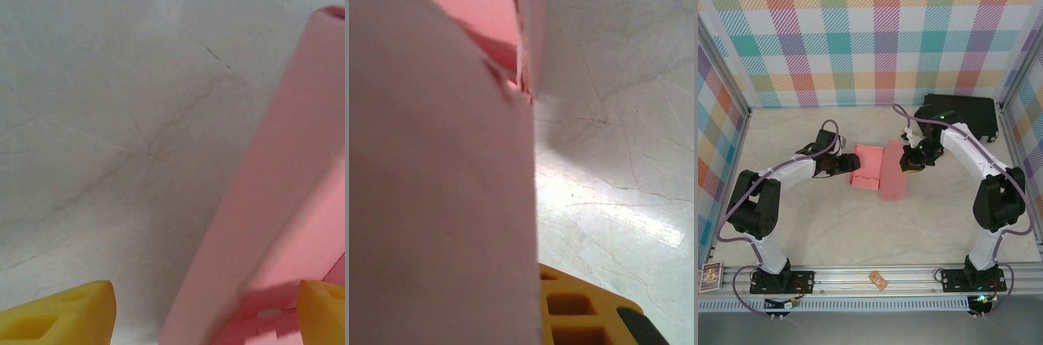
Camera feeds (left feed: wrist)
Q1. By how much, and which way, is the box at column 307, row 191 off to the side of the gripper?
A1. 2.3 cm right

